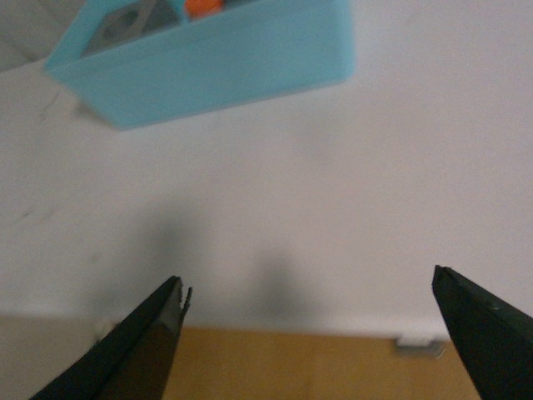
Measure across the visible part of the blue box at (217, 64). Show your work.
Real span ≈ 30.6 cm
Opposite edges: (46, 64), (353, 64)
Span in pixels = 353 - 46 = 307 px
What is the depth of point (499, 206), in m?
0.210
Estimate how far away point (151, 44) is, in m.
0.293
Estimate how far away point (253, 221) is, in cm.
27.7
